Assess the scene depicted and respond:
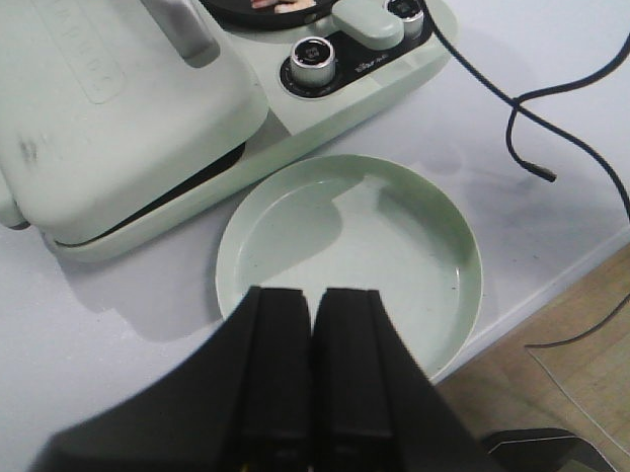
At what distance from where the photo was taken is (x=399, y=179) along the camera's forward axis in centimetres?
38.3

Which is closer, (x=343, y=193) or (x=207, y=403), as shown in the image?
(x=207, y=403)

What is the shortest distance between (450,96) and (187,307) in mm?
284

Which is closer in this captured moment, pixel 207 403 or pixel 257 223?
pixel 207 403

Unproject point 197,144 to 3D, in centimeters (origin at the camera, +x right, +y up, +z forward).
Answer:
(-7.1, 5.5, 29.8)

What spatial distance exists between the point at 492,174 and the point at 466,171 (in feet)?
0.068

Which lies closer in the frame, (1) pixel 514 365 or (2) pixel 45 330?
(2) pixel 45 330

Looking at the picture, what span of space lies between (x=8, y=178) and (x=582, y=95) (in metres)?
0.446

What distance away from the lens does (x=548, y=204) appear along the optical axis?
1.268ft

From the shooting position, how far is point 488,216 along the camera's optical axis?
383mm

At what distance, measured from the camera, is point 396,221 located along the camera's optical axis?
376 mm

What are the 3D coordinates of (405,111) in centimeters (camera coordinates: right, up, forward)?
(7.9, 10.9, 43.0)

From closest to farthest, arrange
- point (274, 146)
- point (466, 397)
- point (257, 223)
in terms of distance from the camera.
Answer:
point (274, 146) → point (257, 223) → point (466, 397)

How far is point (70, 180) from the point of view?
288mm

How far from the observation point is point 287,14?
14.99 inches

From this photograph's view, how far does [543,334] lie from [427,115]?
85.8 centimetres

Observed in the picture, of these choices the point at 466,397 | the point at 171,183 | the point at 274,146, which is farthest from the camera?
the point at 466,397

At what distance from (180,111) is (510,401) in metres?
0.995

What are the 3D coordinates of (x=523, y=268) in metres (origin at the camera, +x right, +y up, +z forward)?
(0.151, -0.024, 0.364)

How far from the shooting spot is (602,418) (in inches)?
40.77

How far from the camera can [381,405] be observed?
78 mm

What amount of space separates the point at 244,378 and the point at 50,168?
0.862 feet

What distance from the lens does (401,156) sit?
41.0cm
